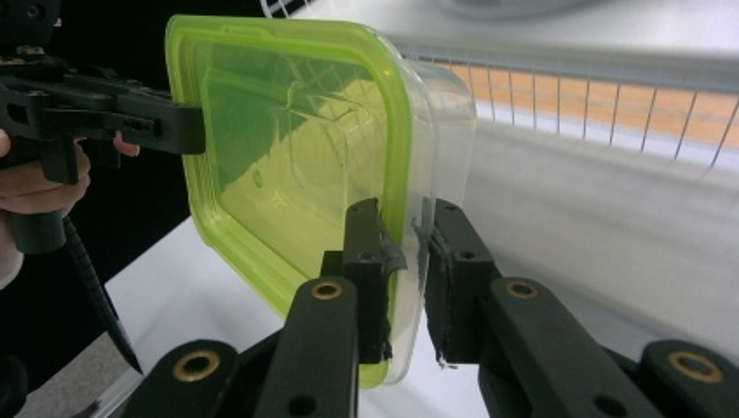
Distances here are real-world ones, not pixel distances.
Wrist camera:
Going straight from the point at (368, 392) to the point at (562, 216) covers 218 mm.
The distance from the camera to the point at (368, 392) is 295 mm.
By my estimate, the point at (187, 227) is 528 mm from the camera.
From where the picture was taken, the point at (135, 295) is about 468 mm away.
The segment joining the point at (417, 25) and the point at (135, 295) has a length of 455 mm.
Between the point at (244, 307) and the point at (187, 227), the distance is 196 mm.
